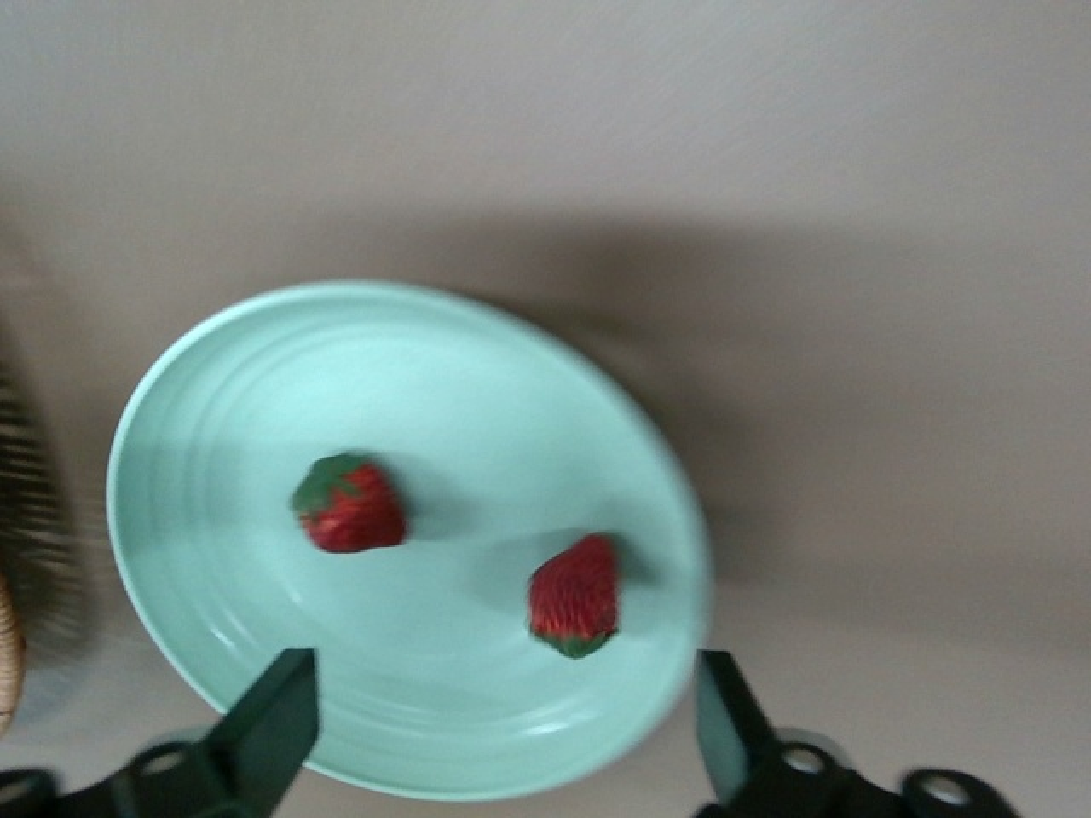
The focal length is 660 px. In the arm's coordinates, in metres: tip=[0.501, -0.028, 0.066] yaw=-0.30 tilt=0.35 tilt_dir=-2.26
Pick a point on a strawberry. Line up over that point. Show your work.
Strawberry: at (573, 587)
Spot straight below the gripper: (544, 528)
Error right in the image: about 0.012 m
Error up in the image: about -0.006 m
Image right, in the arm's axes = (cos(yaw), sin(yaw)) = (cos(-0.30), sin(-0.30)) = (0.955, -0.296)
Image up, in the arm's axes = (-sin(yaw), cos(yaw)) = (0.296, 0.955)
Move = error right * image right + error up * image up = 0.012 * (0.955, -0.296) + (-0.006) * (0.296, 0.955) = (0.010, -0.009) m
Goal = tip + move = (0.501, -0.028) + (0.010, -0.009) = (0.511, -0.037) m
Distance to move = sqrt(0.010^2 + (-0.009)^2) = 0.013 m
Lined up to begin with (within 0.02 m)? 0.013 < 0.02, so yes
